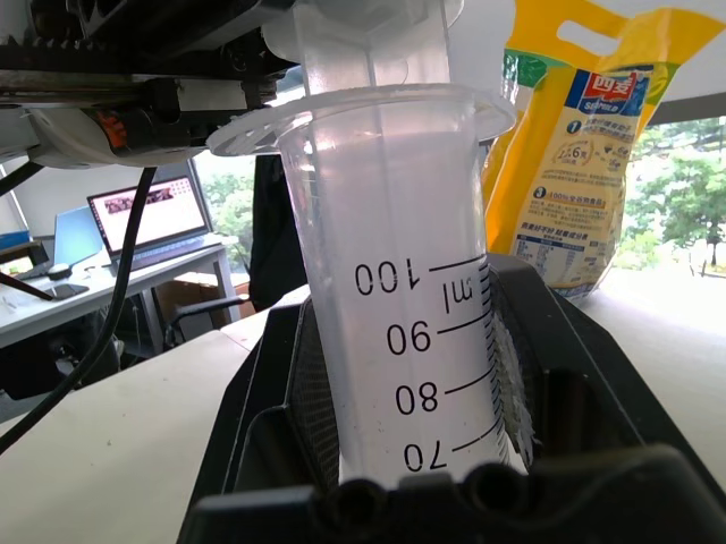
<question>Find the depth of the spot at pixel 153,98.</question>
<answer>9.2 cm.</answer>
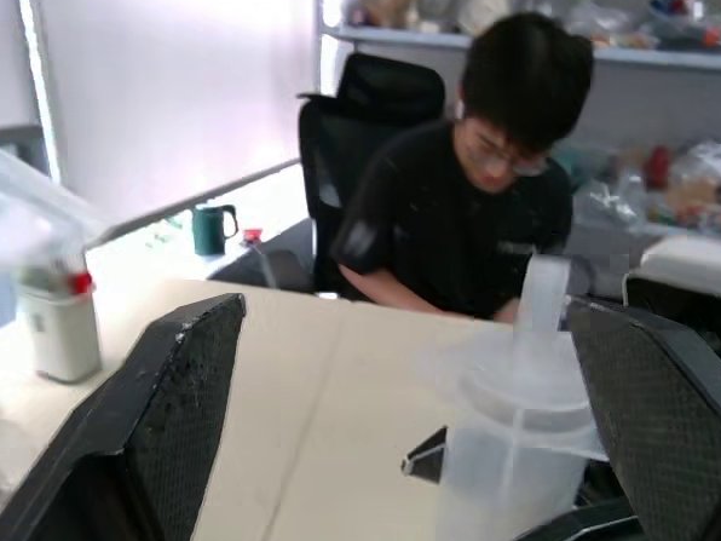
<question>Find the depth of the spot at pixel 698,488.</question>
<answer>6.4 cm.</answer>
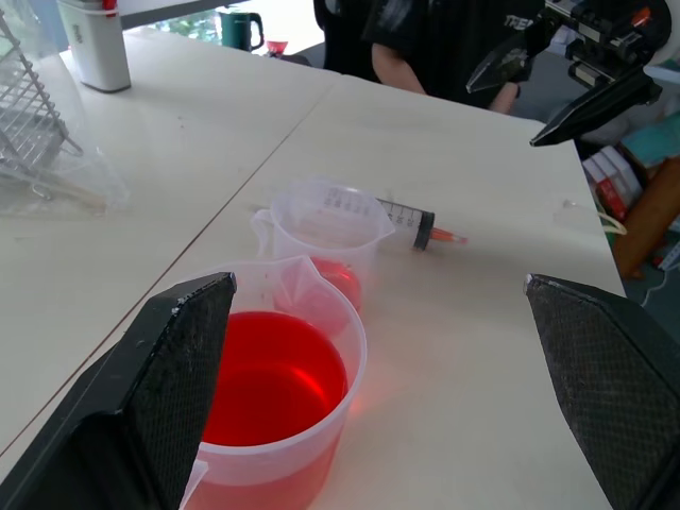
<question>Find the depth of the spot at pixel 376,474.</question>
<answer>23.2 cm.</answer>
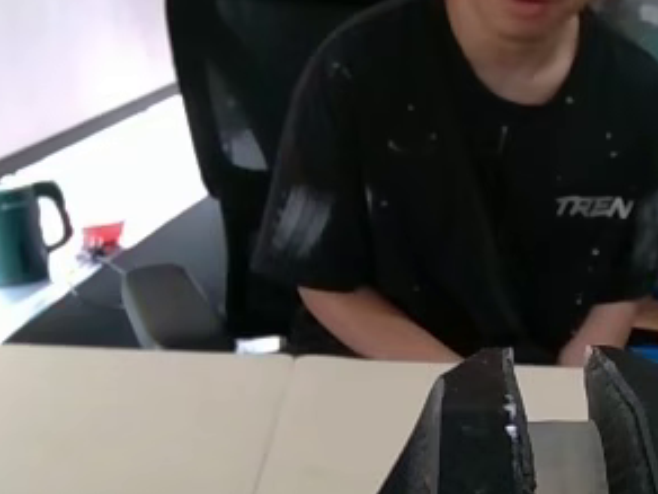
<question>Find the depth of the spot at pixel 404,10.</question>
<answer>88.4 cm.</answer>
